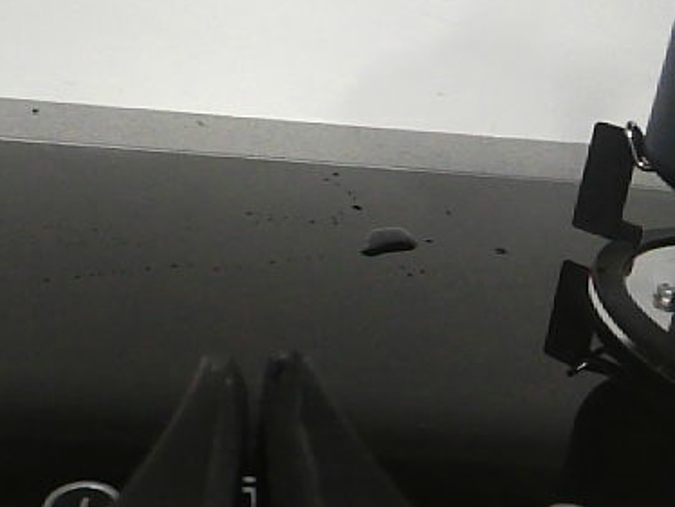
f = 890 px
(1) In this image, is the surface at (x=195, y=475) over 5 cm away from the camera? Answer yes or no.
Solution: yes
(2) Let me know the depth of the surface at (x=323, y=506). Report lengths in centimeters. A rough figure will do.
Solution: 8
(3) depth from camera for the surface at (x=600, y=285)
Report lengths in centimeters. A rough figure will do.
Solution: 37
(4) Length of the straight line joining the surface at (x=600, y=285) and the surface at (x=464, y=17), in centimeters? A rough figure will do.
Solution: 25
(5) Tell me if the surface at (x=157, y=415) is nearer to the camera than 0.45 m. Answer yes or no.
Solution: yes
